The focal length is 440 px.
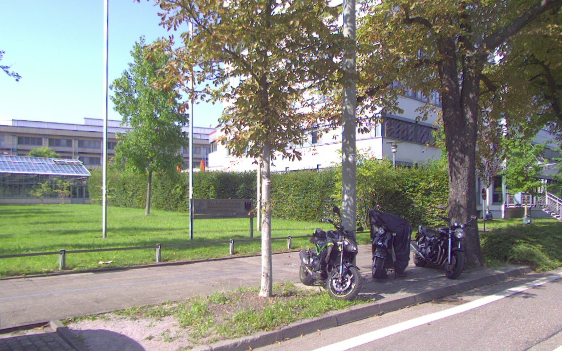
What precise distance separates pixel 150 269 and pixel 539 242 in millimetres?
9988

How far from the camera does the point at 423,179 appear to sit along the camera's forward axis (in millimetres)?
21357

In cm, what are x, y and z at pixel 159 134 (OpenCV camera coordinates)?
(-745, -242, 2682)

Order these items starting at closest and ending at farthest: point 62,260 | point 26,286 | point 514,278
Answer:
1. point 26,286
2. point 62,260
3. point 514,278

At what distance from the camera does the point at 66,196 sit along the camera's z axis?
58.8m

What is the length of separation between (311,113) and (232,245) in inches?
151

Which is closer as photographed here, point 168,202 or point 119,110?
point 119,110

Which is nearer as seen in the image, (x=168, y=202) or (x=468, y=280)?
(x=468, y=280)

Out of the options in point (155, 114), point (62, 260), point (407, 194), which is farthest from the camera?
point (155, 114)

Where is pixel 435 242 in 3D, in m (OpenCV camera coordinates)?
(3.32, 1.40, 9.71)

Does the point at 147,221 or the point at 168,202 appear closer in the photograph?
the point at 147,221

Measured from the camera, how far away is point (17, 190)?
52477mm

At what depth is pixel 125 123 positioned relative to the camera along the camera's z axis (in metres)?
27.6

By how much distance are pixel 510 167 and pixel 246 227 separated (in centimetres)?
1896

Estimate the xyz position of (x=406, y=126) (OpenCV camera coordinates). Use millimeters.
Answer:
(8811, -3293, 32132)

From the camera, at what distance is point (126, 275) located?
8209 millimetres

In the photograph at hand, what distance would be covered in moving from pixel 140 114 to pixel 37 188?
938 inches

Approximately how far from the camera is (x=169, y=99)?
5723mm

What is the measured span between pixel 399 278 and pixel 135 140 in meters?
20.7

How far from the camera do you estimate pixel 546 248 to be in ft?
40.1

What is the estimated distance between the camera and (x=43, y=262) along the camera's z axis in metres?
8.60

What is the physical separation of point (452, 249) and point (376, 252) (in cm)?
170

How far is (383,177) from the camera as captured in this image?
771 inches
